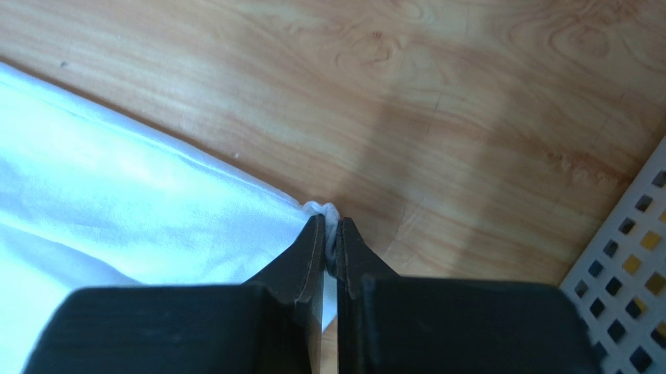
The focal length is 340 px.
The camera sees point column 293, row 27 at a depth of 12.9cm.
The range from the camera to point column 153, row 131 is 14.0cm.
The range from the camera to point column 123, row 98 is 13.8cm.
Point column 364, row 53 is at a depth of 13.2cm.
